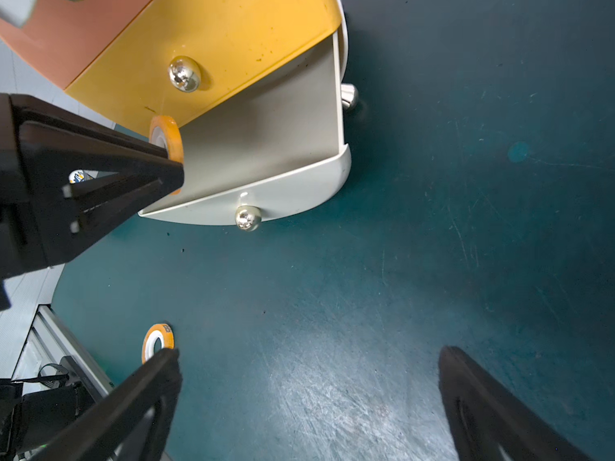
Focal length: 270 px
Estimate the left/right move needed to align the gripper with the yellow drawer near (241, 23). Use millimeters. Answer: left: 44
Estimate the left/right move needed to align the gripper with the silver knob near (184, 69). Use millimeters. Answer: left: 88
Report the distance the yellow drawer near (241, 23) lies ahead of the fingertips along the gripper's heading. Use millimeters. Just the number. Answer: 154
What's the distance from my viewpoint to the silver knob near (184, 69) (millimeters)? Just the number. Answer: 198
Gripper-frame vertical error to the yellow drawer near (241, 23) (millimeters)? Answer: up: 112
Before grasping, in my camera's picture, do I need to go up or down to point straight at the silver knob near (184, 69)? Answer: up
